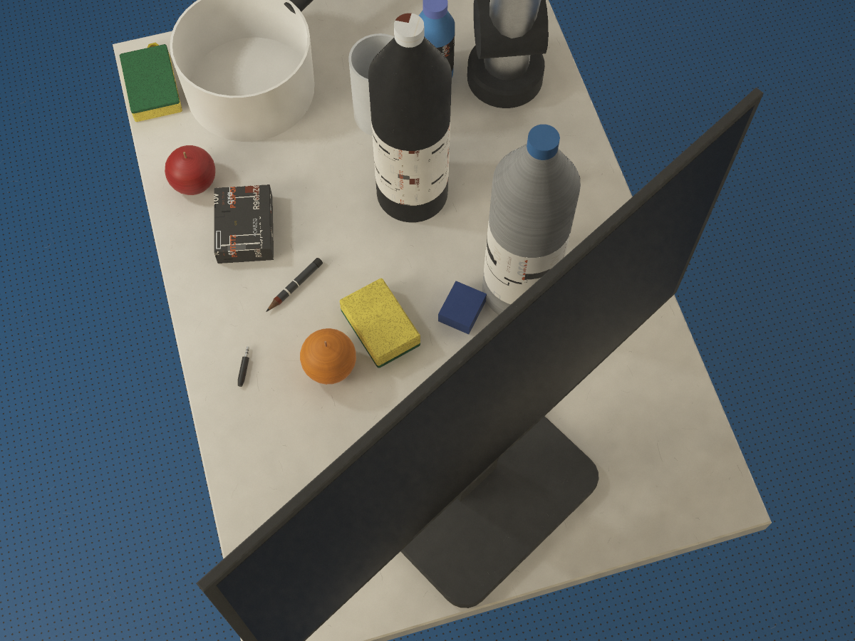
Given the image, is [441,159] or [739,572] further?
[739,572]

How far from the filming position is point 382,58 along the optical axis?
1175 millimetres

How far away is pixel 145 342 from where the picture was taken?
209.6 cm

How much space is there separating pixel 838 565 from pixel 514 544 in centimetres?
94.0

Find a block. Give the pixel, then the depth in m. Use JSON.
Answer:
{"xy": [462, 307], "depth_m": 1.325}

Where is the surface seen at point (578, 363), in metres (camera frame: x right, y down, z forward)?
(0.150, 0.043, 1.137)

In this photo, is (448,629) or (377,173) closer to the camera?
(377,173)

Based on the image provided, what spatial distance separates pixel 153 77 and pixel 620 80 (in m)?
1.176

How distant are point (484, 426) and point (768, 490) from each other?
111.4 cm

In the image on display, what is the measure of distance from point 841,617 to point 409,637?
71.1 cm

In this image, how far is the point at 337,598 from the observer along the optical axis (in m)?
1.071

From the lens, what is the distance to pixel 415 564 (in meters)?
1.208

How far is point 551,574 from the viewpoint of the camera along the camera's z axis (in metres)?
1.213

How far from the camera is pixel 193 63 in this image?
148.2 centimetres

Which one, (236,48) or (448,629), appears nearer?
(236,48)

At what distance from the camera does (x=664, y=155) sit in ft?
7.455

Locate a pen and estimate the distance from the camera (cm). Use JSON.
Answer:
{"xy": [296, 283], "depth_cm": 134.9}

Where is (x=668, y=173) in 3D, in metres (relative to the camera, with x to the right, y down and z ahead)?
(0.189, -0.115, 0.899)

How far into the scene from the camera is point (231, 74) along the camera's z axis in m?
1.486
